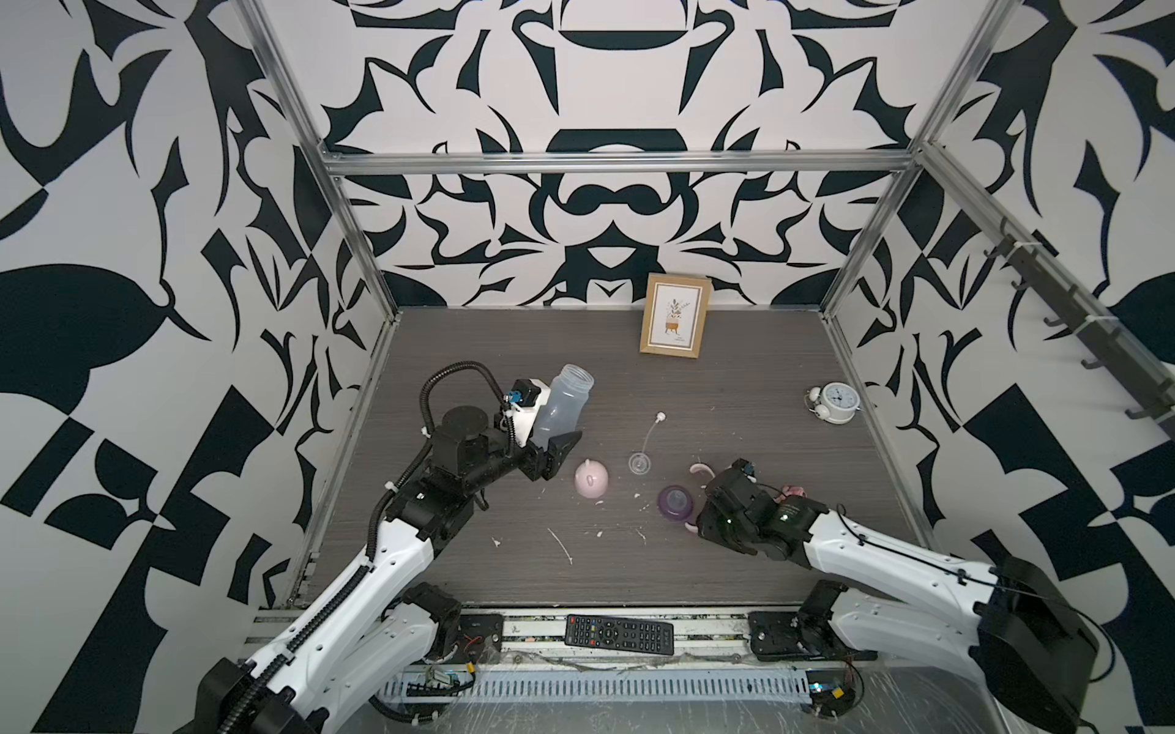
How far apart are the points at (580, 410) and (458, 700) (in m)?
0.478
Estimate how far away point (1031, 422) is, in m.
0.697
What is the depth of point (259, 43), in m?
0.769
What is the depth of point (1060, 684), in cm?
41.0
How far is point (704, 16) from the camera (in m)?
0.759
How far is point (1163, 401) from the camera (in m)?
0.508
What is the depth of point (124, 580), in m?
0.546
